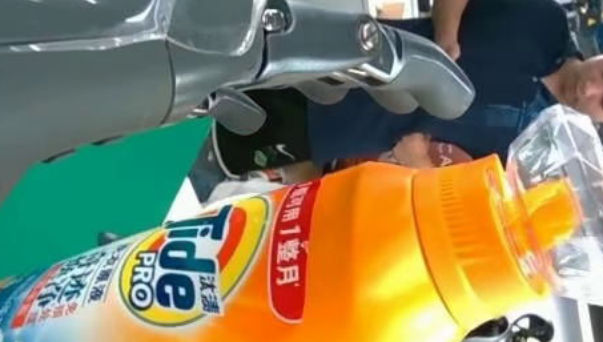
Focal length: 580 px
<question>Can you tell how far pixel column 485, row 45 is from the camera?</question>
<answer>133 centimeters</answer>
<question>Along the viewing direction, how far away is pixel column 297, row 152?</question>
<answer>147 centimeters</answer>
<question>Is pixel column 348, row 1 set back farther from the camera than pixel column 457, row 44? True or false?</question>
<answer>true</answer>
<question>depth from camera for pixel column 541, row 83</question>
<answer>133 centimeters</answer>
<question>depth of pixel column 286, row 103</question>
<answer>142 centimeters</answer>
